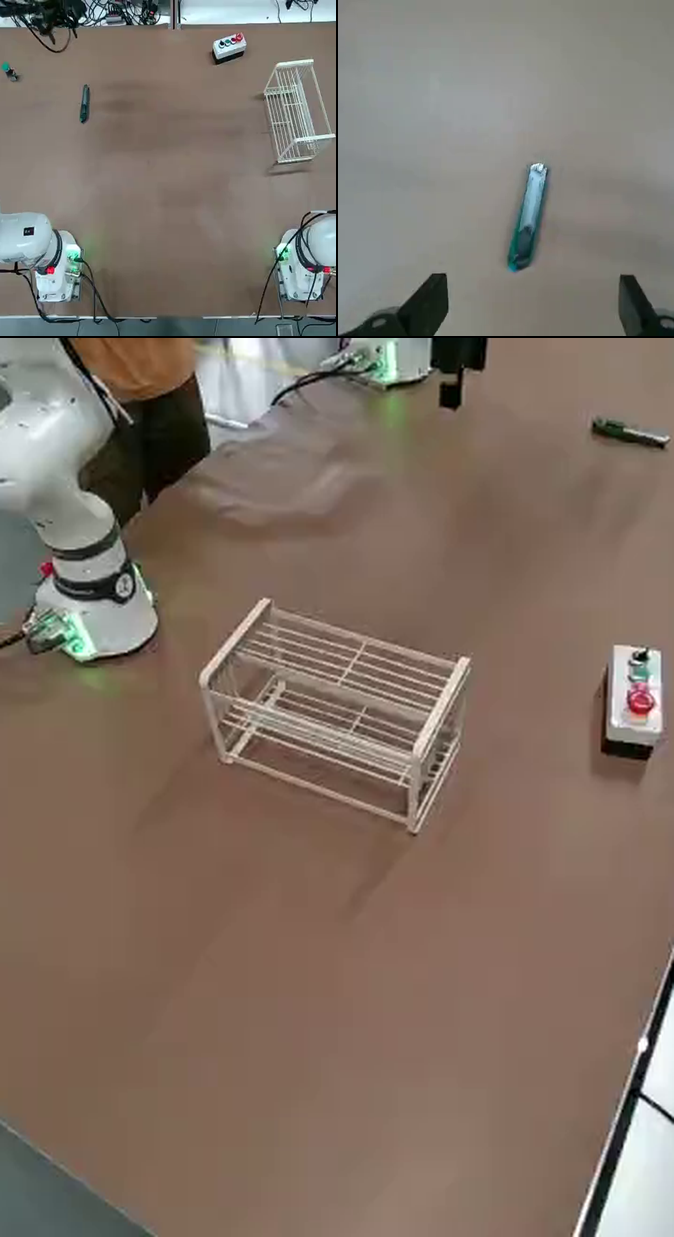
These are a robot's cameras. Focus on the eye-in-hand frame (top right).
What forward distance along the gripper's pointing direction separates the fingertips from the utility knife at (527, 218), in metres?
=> 0.279 m
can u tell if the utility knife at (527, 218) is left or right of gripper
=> left
